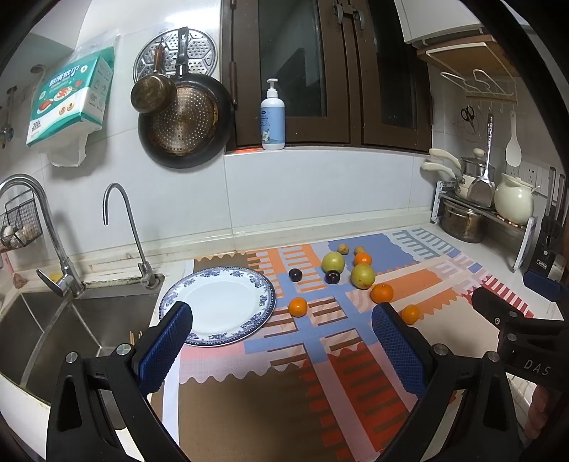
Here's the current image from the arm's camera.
Assess if the spot at pixel (x=396, y=387) is at a larger distance from the camera than the spot at pixel (x=102, y=272). Write 1 for yes and 0 for no. 0
From the camera's viewpoint, is the spot at pixel (x=265, y=359) closer in than the spot at pixel (x=260, y=77)? Write 1 for yes and 0 for no. 1
Camera-to-spot at pixel (x=335, y=245) range? ~56.0 cm.
If you stretched a string from the spot at pixel (x=154, y=89) straight to the spot at pixel (x=396, y=387), how long would it be? ~61.3 cm.
